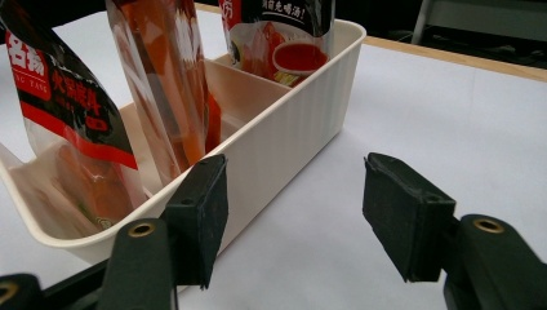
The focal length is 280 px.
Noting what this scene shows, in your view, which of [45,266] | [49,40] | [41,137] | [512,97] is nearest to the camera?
[49,40]

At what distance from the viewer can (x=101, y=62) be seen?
1.358 feet

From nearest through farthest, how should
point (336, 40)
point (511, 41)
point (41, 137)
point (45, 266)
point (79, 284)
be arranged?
point (79, 284)
point (41, 137)
point (45, 266)
point (336, 40)
point (511, 41)

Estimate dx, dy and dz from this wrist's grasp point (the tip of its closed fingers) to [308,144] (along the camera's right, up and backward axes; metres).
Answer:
(0.018, 0.015, -0.099)

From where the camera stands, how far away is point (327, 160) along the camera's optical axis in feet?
0.796

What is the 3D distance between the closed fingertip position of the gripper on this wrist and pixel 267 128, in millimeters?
45

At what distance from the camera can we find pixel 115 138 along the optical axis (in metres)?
0.118

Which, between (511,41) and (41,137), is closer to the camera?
(41,137)

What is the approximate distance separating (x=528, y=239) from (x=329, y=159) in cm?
14.3

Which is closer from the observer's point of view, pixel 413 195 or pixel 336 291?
pixel 413 195

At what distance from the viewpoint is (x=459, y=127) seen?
0.866 feet

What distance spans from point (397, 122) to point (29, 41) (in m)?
0.276

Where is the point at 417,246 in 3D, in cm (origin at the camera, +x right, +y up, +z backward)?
(3.7, -2.3, -7.2)

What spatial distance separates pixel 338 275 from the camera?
173 mm

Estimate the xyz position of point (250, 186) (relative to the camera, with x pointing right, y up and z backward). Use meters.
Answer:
(-0.013, -0.019, -0.168)

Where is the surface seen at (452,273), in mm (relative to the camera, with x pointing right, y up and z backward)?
(43, -29, -67)

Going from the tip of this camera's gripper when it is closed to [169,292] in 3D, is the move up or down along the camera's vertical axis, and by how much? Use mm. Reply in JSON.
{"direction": "down", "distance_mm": 18}

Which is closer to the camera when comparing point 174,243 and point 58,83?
point 174,243

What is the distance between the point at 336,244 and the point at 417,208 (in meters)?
0.126

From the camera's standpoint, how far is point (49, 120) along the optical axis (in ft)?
0.457

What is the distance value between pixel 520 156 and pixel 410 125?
88 millimetres

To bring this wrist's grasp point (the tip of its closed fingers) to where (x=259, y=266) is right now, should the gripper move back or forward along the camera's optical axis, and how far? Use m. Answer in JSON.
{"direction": "forward", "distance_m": 0.068}

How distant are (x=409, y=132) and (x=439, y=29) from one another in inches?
80.76

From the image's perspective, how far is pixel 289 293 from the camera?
0.549 feet

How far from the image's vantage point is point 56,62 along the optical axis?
11.7 centimetres

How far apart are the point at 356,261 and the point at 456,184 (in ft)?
0.353

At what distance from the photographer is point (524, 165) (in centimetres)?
22.6
